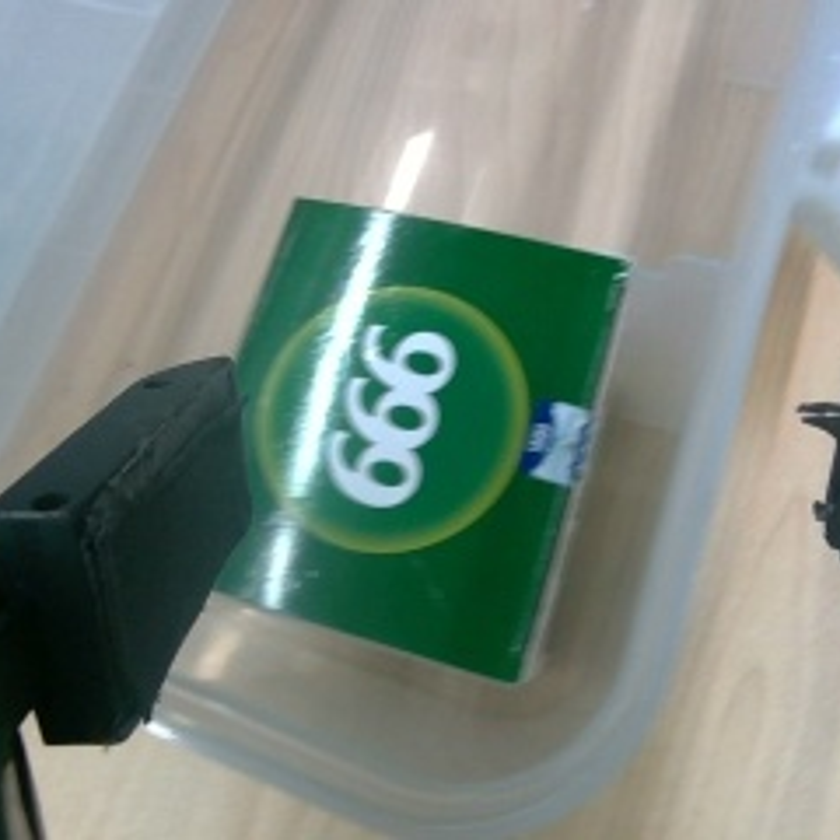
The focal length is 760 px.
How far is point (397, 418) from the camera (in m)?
0.150
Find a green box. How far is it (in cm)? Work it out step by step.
Position in the image: (428, 348)
Edges: (358, 635), (454, 226)
Apparent size = √((454 − 358)² + (635 − 226)²) = 420 px
Real size ≈ 8.4 cm
Depth = focal length × real size ÷ apparent size = 760 × 8.4 ÷ 420 = 15.2 cm
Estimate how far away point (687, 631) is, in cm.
20.6
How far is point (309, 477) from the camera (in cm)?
14.9
